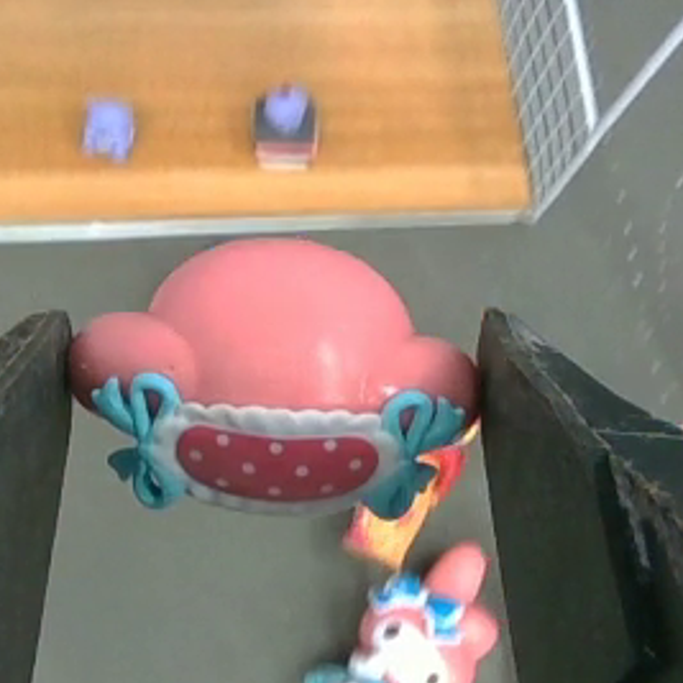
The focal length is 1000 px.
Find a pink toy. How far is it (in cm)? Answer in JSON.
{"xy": [274, 382], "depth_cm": 12.8}
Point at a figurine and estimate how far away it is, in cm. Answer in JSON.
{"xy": [428, 633], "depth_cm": 33.2}
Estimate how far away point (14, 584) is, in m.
0.11
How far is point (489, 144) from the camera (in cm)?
43.7
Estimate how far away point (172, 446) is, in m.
0.13
